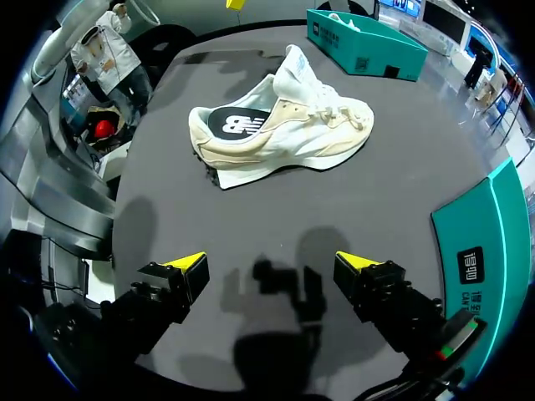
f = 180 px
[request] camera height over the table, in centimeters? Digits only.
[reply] 23.7
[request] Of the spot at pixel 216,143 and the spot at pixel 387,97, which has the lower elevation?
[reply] spot at pixel 387,97
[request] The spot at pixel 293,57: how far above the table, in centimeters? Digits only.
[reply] 15.9
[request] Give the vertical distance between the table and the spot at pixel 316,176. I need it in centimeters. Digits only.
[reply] 0.0
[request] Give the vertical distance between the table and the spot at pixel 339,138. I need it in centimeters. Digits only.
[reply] 4.9
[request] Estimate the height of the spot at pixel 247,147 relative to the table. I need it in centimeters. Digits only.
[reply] 7.9
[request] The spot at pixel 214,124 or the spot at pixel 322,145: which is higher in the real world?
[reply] spot at pixel 214,124
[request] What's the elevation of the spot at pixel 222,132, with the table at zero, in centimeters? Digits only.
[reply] 8.6
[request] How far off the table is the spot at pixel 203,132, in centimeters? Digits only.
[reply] 10.4
